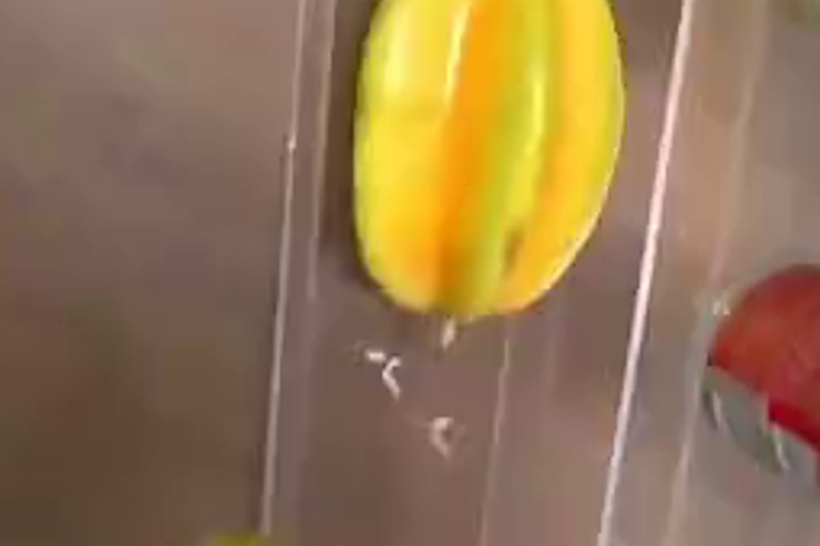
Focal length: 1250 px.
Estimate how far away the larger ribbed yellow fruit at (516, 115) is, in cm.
32.7
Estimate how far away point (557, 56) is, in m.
0.298
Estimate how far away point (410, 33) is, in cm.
30.0
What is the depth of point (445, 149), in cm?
30.4
